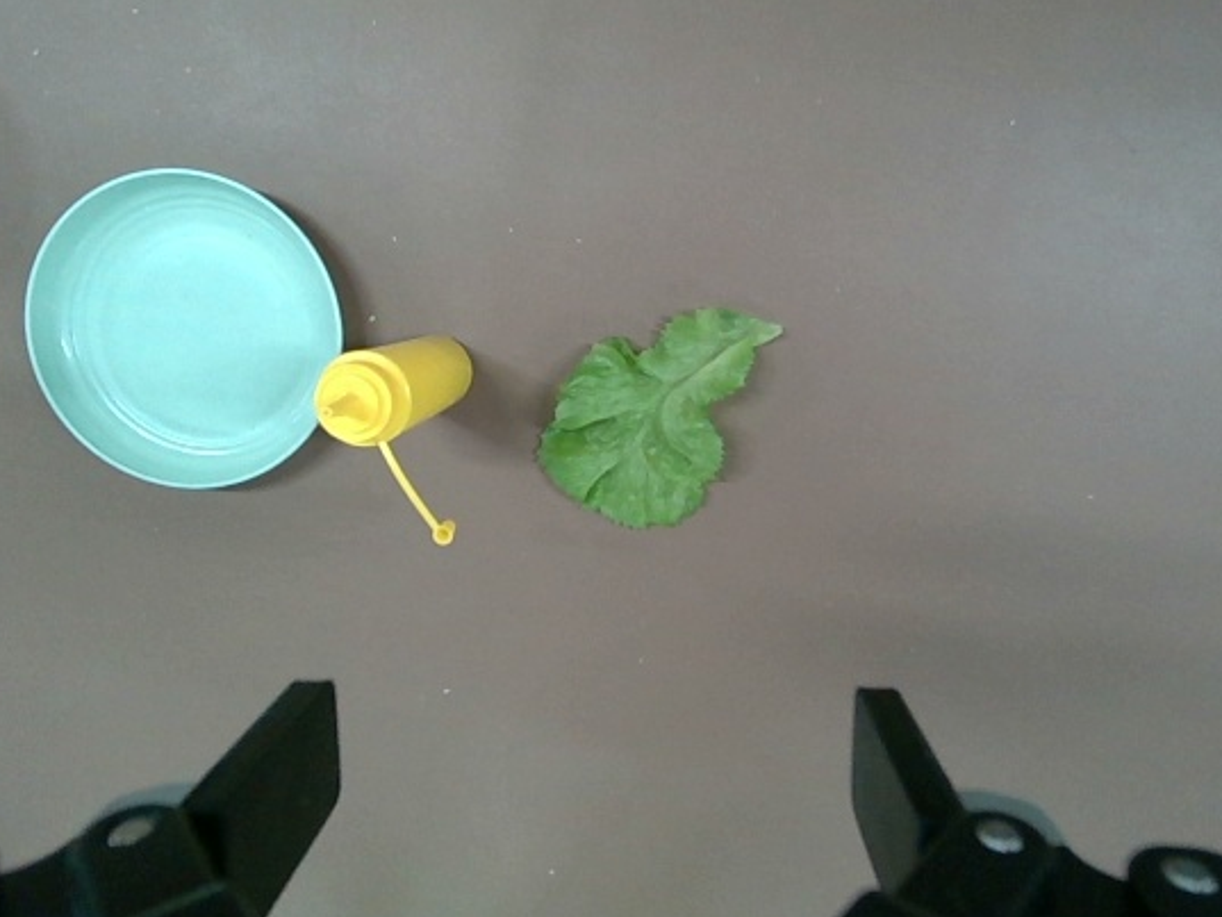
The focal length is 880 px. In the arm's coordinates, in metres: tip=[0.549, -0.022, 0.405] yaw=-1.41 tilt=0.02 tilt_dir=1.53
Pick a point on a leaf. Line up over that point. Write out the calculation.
Leaf: at (633, 444)
Where the gripper would land: (652, 411)
Error right in the picture ≈ -0.013 m
Error up in the picture ≈ -0.021 m
Picture right, in the arm's axes = (cos(yaw), sin(yaw)) = (cos(-1.41), sin(-1.41)) = (0.160, -0.987)
Picture up, in the arm's axes = (-sin(yaw), cos(yaw)) = (0.987, 0.160)
Move = error right * picture right + error up * picture up = -0.013 * (0.160, -0.987) + (-0.021) * (0.987, 0.160) = (-0.023, 0.009) m
Goal = tip + move = (0.549, -0.022) + (-0.023, 0.009) = (0.526, -0.013) m
Distance to move = sqrt((-0.023)^2 + 0.009^2) = 0.025 m
Already lined up (within 0.02 m)? 0.025 >= 0.02, so no
